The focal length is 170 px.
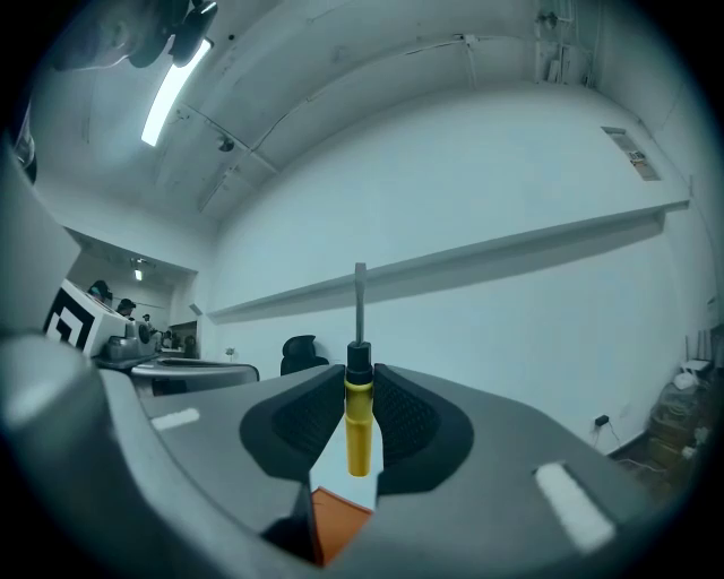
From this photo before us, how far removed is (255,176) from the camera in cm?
179.4

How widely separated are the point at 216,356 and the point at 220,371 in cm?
283.8

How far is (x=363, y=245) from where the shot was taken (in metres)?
0.981

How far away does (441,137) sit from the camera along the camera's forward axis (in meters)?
0.890

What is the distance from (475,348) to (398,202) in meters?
0.899

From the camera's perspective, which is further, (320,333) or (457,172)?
(320,333)

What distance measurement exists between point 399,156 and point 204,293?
9.996 feet

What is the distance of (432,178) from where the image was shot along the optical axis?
86.9 centimetres

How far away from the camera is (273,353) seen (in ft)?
4.403

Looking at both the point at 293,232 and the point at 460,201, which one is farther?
the point at 293,232

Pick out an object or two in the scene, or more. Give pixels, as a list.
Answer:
- screwdriver (358, 435)

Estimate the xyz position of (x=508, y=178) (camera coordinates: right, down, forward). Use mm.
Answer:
(792, -587, 667)

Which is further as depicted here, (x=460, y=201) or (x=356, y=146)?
(x=356, y=146)

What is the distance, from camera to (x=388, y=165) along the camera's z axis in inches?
40.50

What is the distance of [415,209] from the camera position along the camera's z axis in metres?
0.880

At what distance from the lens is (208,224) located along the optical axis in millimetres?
2186

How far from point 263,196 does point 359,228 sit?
1.601 m

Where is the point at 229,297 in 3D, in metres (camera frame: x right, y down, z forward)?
(-1.528, 0.139, 1.661)
